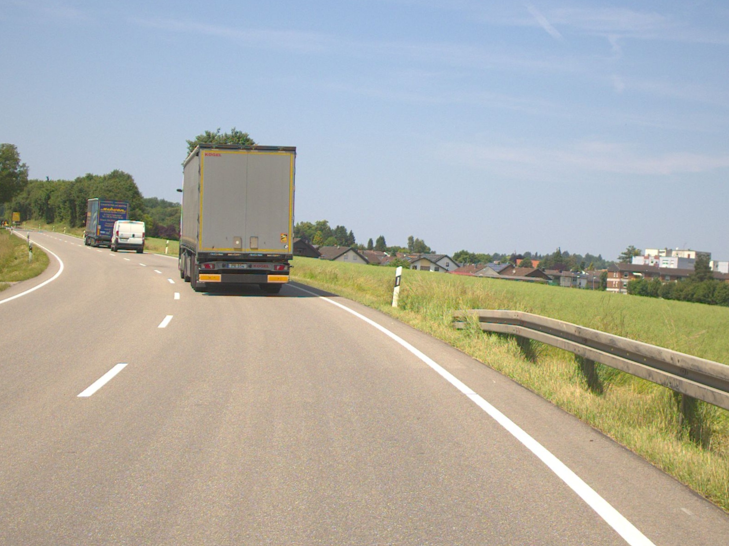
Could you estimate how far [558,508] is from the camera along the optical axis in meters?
9.14

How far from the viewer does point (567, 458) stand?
37.2 feet

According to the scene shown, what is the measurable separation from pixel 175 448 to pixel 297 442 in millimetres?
1027

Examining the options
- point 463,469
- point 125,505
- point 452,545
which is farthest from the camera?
point 463,469

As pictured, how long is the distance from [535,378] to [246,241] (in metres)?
23.7

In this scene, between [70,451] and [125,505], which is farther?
[70,451]

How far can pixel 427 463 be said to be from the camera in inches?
433

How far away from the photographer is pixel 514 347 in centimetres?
2099

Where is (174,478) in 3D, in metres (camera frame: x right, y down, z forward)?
(-1.23, 1.32, 10.22)

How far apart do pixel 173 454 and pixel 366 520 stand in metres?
2.82

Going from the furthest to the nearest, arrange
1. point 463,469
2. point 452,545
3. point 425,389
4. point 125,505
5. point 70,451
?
1. point 425,389
2. point 70,451
3. point 463,469
4. point 125,505
5. point 452,545

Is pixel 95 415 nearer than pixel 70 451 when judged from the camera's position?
No

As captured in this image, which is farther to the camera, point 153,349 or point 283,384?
point 153,349

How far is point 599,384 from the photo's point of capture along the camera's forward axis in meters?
16.3

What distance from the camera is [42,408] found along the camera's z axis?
14281 mm

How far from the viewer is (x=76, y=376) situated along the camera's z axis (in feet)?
57.4

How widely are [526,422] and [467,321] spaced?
12.7 metres

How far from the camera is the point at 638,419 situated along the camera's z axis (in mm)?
12930

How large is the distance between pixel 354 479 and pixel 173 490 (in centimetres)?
125

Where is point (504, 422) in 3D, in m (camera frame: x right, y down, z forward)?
(1.20, 1.28, 13.57)

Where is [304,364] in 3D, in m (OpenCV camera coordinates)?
(-0.74, 1.13, 19.42)

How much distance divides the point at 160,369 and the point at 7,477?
27.6 ft

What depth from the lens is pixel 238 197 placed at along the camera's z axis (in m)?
40.5
